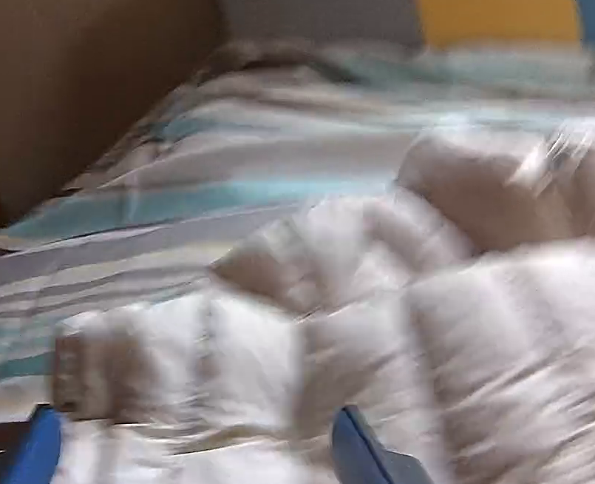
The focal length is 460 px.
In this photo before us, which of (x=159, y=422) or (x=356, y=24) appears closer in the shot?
(x=159, y=422)

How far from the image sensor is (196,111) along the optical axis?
0.63 metres

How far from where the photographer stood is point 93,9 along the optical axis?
41.70 inches

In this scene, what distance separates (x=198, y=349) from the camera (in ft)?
0.52

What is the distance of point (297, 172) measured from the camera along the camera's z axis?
46.6 centimetres

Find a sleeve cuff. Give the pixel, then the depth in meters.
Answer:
[87, 373], 0.150 meters

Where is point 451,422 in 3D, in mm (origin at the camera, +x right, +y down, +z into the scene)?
(55, 58, 141)

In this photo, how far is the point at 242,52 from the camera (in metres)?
0.80

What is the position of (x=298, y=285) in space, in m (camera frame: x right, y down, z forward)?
(0.000, 0.019, 0.200)

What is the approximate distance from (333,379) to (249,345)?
0.111 ft

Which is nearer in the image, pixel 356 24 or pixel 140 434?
pixel 140 434

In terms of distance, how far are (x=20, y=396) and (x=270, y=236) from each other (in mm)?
170

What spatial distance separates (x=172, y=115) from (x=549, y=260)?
593 mm

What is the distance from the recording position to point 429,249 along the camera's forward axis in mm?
223

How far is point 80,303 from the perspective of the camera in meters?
0.28

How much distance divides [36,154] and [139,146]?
0.97 meters

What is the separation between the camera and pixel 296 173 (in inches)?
18.33

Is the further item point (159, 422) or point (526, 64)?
point (526, 64)
